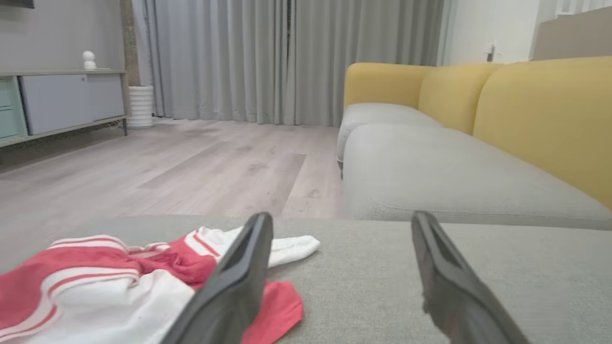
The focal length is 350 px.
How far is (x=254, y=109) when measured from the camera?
387.6cm

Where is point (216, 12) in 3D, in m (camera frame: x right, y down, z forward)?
(-0.884, -1.587, 3.668)

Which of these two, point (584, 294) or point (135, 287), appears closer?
point (135, 287)

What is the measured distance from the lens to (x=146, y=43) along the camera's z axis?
374.7 centimetres

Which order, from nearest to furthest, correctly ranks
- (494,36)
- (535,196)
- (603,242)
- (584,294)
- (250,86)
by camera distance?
(584,294), (603,242), (535,196), (494,36), (250,86)

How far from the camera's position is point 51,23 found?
258.6cm

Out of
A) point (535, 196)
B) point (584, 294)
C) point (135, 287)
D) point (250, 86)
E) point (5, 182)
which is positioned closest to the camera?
point (135, 287)

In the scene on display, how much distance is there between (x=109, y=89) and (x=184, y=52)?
1295mm

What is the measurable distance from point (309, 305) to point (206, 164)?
6.589 feet

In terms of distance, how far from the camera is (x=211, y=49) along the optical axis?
3.76 meters

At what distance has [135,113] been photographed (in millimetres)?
3176

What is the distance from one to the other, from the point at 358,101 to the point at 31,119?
7.081ft

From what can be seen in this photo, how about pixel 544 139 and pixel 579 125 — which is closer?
pixel 579 125

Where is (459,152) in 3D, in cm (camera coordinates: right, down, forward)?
(46.9, -6.0, 103.5)

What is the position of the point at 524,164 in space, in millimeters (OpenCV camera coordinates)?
(645, -25, 975)

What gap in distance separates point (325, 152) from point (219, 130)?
1184mm

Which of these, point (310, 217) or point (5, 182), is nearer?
point (310, 217)

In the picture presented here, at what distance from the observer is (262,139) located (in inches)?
118.62

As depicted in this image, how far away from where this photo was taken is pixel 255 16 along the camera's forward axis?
3.65 m

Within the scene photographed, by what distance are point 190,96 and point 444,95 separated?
2.74 meters

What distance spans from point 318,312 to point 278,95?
3.67 m

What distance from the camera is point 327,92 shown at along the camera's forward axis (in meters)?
3.78

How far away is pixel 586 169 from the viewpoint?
32.46 inches
